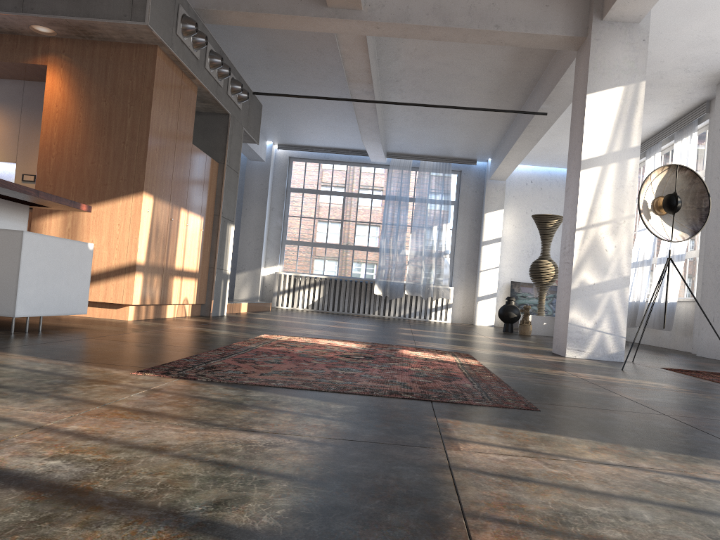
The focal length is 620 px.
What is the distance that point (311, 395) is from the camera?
258cm

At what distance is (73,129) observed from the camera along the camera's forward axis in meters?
6.10

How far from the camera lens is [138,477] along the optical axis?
1.33 metres

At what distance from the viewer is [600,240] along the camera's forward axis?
633 cm

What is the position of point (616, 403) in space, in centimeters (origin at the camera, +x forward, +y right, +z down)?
(313, 116, 61)

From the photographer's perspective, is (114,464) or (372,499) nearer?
(372,499)

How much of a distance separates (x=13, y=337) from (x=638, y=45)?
615 cm

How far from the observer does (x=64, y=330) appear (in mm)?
4469

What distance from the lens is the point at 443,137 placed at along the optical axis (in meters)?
13.3

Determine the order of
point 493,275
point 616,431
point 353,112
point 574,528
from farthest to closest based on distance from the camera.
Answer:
point 493,275
point 353,112
point 616,431
point 574,528

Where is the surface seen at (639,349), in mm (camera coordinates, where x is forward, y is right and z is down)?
(9356, 3802, 995)

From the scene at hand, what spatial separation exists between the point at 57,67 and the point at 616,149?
5638 millimetres

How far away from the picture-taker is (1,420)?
67.3 inches

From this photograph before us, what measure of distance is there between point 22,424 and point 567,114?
35.3 feet

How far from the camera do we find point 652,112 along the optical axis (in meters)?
10.6

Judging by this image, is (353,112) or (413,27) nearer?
(413,27)

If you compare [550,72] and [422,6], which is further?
[550,72]

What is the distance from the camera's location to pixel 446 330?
10173mm

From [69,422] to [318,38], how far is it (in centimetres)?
791

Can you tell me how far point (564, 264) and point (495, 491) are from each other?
18.1 feet

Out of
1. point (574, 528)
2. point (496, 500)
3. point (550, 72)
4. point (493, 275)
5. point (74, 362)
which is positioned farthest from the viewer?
point (493, 275)

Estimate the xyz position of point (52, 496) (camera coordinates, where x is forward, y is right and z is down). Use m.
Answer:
(1.17, -0.63, 0.40)

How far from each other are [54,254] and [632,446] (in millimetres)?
3906
